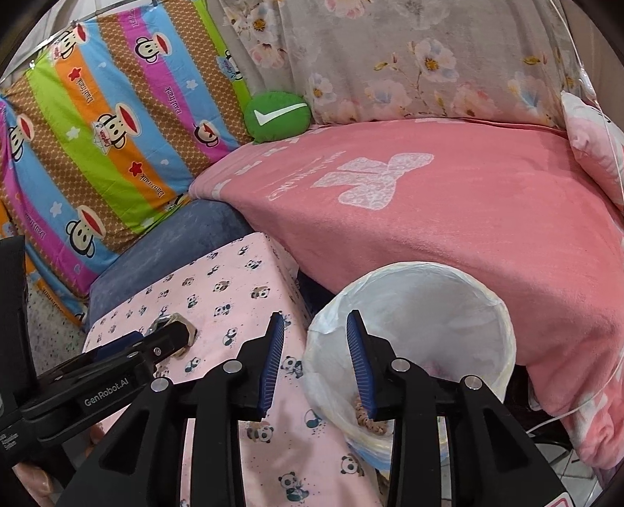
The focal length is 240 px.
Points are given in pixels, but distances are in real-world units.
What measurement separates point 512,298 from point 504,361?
105 millimetres

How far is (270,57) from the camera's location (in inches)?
36.67

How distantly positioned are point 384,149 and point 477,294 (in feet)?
1.621

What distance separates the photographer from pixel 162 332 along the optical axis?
14.0cm

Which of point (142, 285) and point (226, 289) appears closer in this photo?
point (226, 289)

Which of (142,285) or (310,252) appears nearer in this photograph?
(310,252)

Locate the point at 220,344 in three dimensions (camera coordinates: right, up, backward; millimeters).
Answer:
(-138, -136, -334)

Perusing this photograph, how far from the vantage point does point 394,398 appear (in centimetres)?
6.8

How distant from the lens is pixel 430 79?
0.628 meters

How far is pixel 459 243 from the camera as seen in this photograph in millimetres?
293

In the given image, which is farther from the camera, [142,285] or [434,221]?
[142,285]

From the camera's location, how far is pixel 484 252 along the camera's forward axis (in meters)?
0.266

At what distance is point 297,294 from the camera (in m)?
0.501

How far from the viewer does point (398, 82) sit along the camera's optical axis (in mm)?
721

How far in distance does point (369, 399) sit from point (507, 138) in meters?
0.755

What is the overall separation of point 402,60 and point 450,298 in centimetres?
83.6

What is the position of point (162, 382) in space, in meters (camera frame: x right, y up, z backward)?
(-0.053, -0.045, -0.066)
